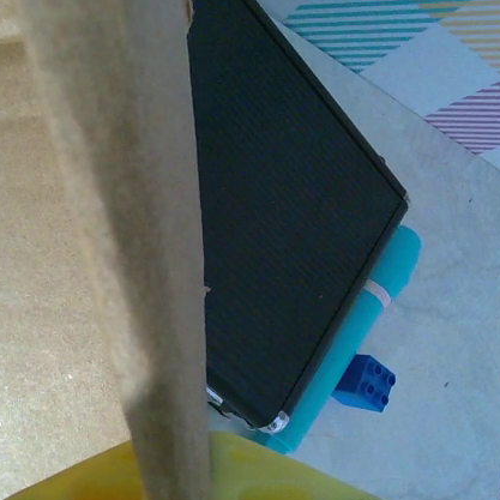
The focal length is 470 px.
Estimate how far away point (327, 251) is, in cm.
30.0
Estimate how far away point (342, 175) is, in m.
0.311
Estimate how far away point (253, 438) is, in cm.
33.2
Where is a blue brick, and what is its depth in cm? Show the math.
Position in the image: (365, 385)
Endpoints: (344, 372), (389, 399)
Span in the image = √((389 − 344)² + (399 − 372)²) = 52 px
Physical span ≈ 3.8 cm
Distance = focal length × physical span ÷ span in the image = 470 × 3.8 ÷ 52 = 34.3 cm
